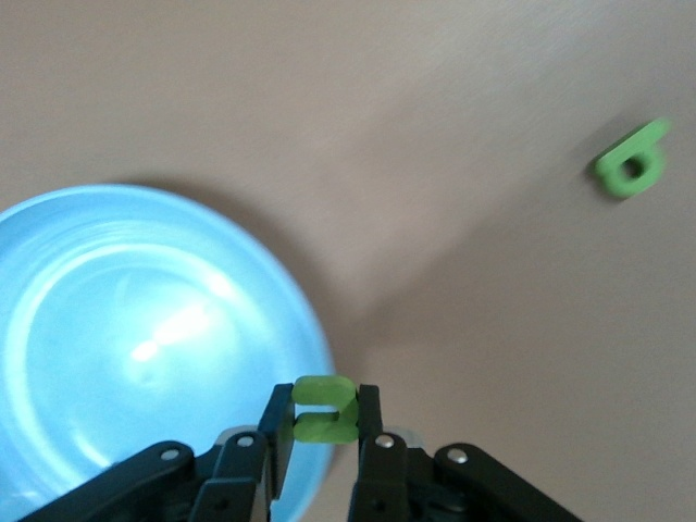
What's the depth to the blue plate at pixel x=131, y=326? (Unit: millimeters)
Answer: Approximately 213 millimeters.
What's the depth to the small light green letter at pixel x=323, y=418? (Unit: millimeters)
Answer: Approximately 149 millimeters.
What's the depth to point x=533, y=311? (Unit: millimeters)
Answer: Approximately 207 millimeters.
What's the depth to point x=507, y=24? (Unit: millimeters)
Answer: Approximately 190 millimeters.
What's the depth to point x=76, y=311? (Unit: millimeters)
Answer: Approximately 213 millimeters.
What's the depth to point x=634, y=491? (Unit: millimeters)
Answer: Approximately 217 millimeters.
